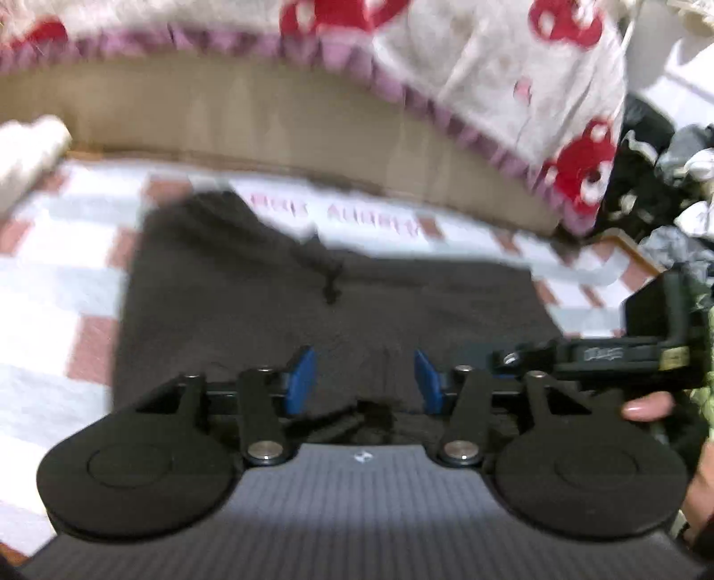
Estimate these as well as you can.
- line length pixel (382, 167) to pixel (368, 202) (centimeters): 7.6
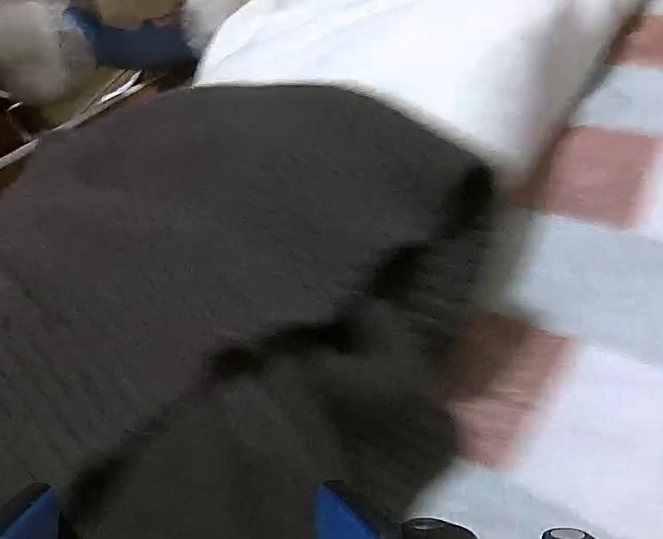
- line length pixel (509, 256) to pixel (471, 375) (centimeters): 6.8
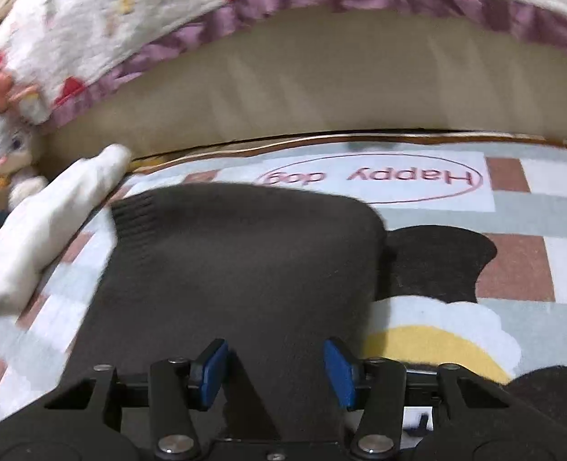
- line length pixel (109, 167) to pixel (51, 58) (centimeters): 31.7
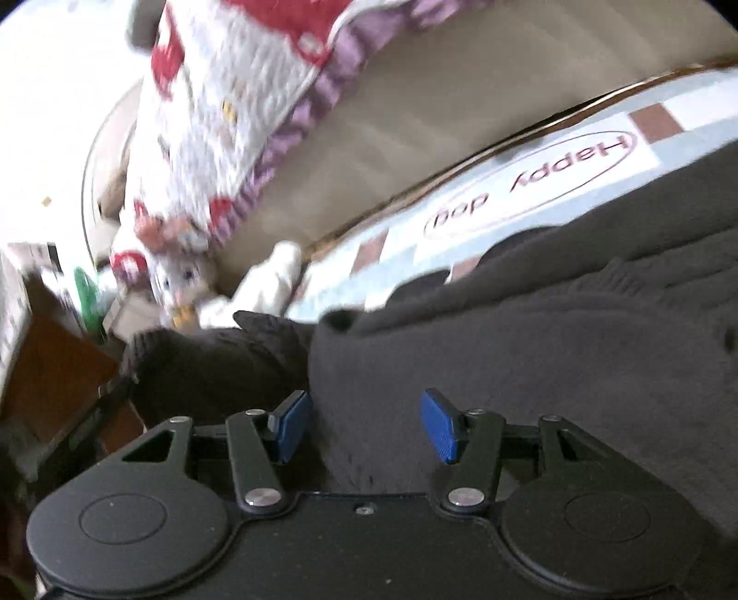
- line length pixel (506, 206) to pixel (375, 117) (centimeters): 23.9
